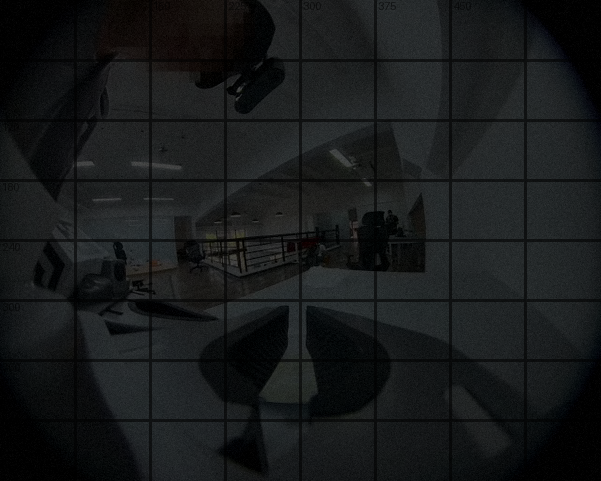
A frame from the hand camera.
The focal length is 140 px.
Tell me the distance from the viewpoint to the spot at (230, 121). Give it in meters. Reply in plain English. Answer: Looks like 2.19m.
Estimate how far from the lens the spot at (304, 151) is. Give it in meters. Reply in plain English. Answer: Somewhere near 1.85m.
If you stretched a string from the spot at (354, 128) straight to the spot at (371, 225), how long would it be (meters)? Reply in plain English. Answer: Roughly 1.21m.
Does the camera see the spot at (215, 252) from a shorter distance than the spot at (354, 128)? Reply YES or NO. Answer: NO
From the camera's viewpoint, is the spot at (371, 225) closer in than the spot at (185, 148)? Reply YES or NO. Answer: YES
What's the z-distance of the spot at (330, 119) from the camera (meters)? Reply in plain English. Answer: 1.51m from the camera.
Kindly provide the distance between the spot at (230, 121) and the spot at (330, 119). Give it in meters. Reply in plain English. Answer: It's about 2.10m.
